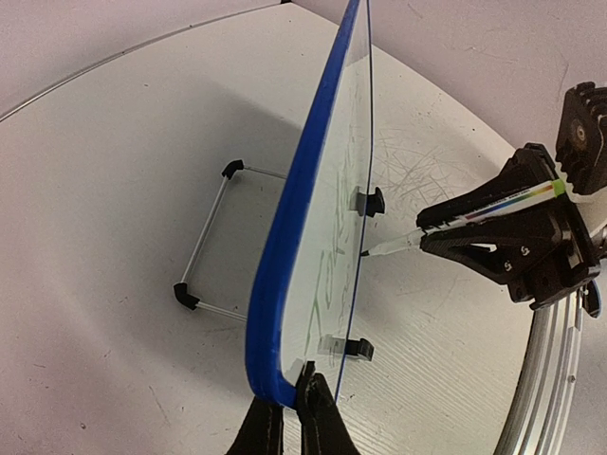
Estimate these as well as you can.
The depth offset of the surface at [414, 321] relative to the surface at [512, 232] is 148 millimetres.
Of the two, the surface at [433, 268] and the surface at [126, 299], the farther is the surface at [433, 268].
Seen from the camera, the surface at [253, 211] lies at a depth of 320 millimetres.
The estimated depth of the surface at [430, 373] from the camera is 273 millimetres.
